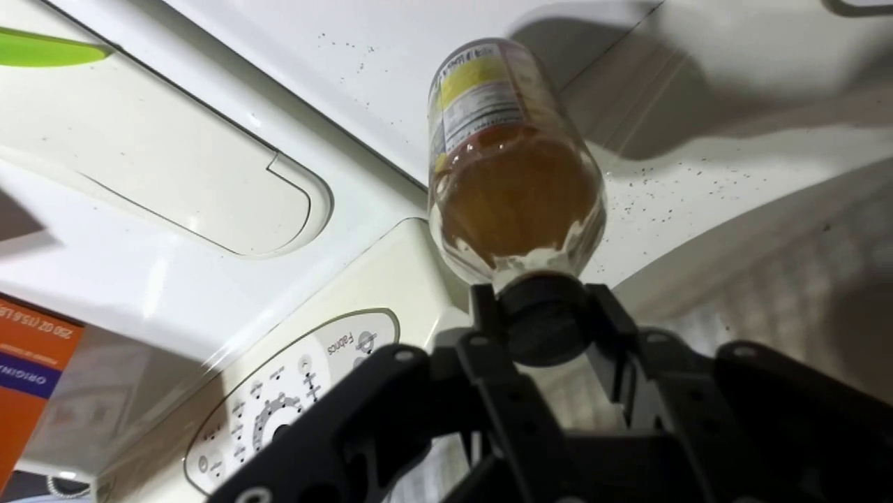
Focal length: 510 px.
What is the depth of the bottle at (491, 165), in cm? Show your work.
Actual size ~ 6.2 cm
Edges: (429, 179), (585, 145)
Size in the image = sqrt((585 - 429)**2 + (179 - 145)**2) = 160 px
Distance from the camera = focal length * actual size / size in the image = 510 * 6.2 / 160 = 19.8 cm
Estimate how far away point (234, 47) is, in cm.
32.2
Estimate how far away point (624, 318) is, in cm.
14.1
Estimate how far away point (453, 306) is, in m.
0.403
